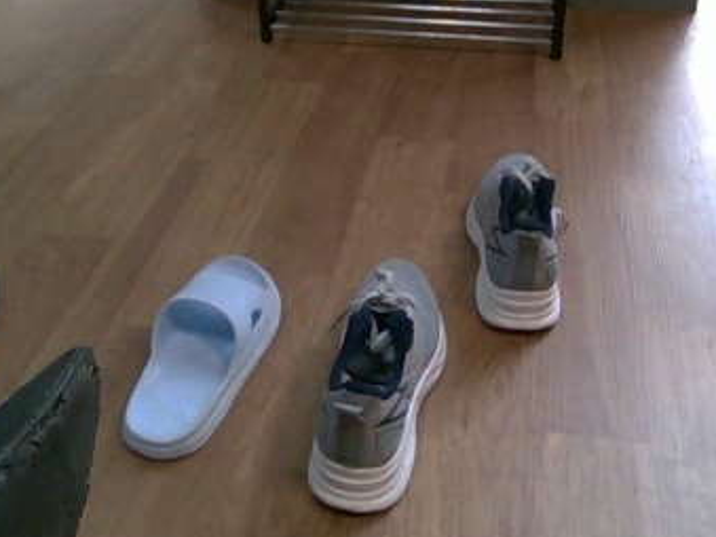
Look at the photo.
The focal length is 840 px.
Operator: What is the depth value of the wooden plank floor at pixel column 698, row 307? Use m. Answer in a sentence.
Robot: The z-distance from the camera to the wooden plank floor at pixel column 698, row 307 is 0.882 m.
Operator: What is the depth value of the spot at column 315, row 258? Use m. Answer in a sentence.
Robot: The z-distance from the camera to the spot at column 315, row 258 is 0.966 m.
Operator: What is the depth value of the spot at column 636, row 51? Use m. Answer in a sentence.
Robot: The z-distance from the camera to the spot at column 636, row 51 is 1.405 m.
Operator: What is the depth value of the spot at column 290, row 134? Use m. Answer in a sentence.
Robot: The z-distance from the camera to the spot at column 290, row 134 is 1.199 m.
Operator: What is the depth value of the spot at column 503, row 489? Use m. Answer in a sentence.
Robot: The z-distance from the camera to the spot at column 503, row 489 is 0.719 m.
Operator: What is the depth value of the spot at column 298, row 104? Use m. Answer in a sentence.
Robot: The z-distance from the camera to the spot at column 298, row 104 is 1.272 m.
